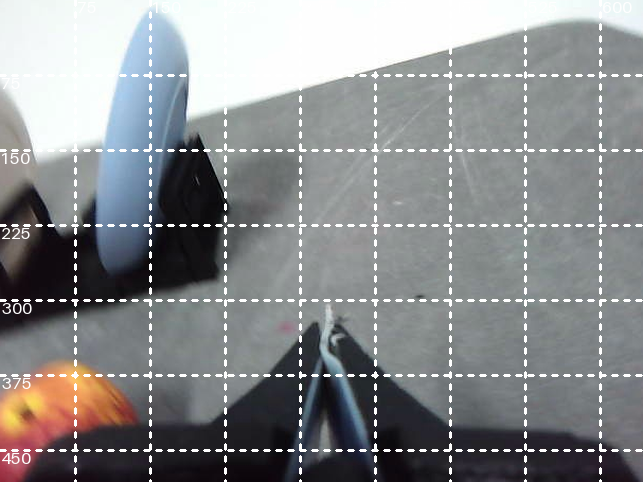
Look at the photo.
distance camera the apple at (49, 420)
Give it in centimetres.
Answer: 21.7 cm
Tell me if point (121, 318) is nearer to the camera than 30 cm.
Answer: Nope
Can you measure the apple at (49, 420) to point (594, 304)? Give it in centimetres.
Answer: 28.3 cm
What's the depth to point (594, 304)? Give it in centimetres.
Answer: 26.6 cm
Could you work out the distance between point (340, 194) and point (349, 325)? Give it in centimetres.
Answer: 17.2 cm
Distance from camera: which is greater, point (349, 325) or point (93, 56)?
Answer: Point (93, 56)
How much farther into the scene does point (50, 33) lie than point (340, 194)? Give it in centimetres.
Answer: 23.8 cm
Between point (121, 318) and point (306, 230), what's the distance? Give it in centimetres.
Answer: 16.1 cm
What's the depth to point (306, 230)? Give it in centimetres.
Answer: 40.8 cm
